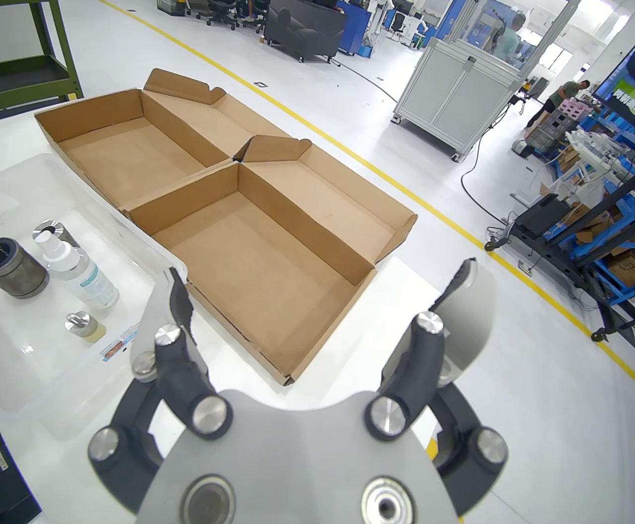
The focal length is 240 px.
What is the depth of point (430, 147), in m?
2.298
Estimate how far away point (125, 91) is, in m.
0.485
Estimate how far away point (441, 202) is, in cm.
176.6
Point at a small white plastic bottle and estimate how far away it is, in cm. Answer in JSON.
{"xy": [69, 264], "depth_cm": 23.3}
